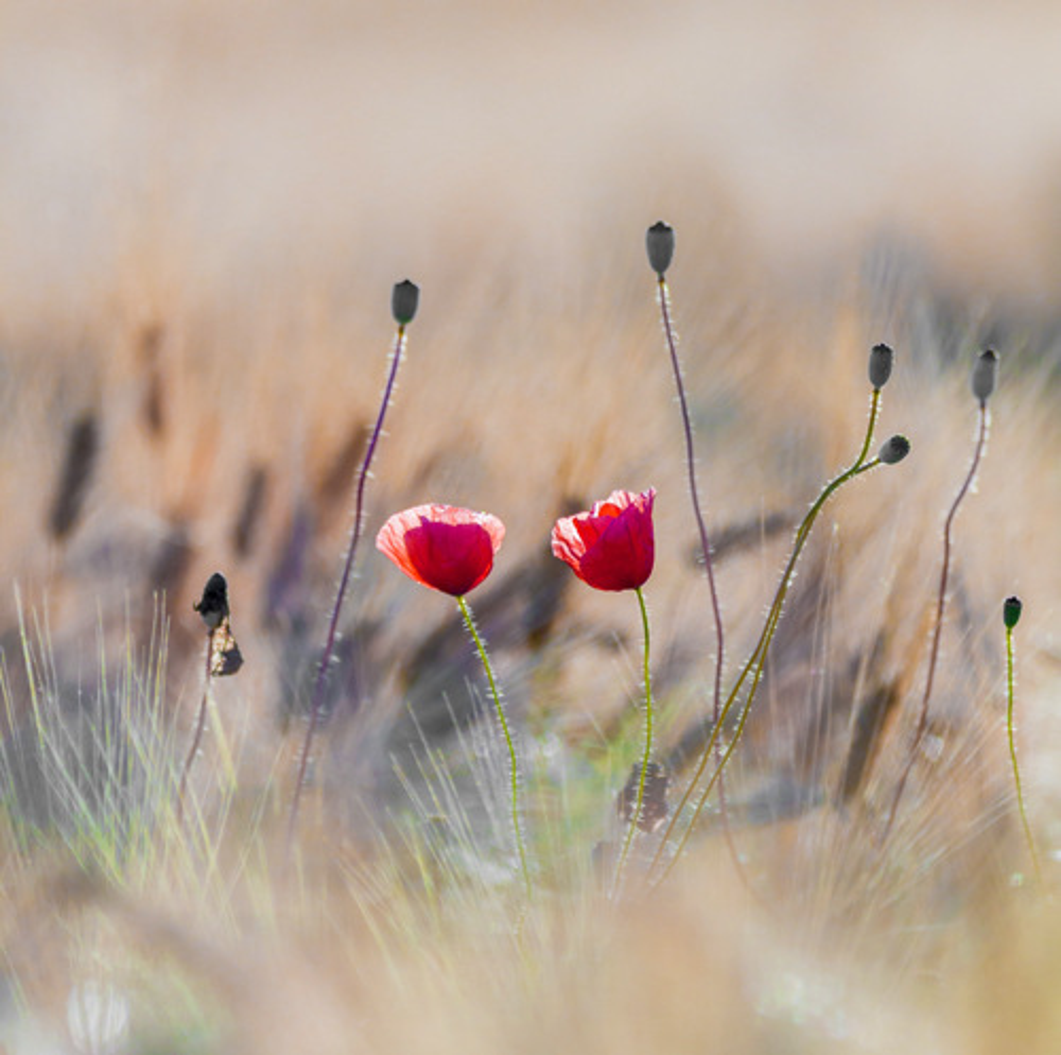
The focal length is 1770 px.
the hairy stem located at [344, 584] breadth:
0.3cm.
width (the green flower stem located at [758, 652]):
0.3cm.
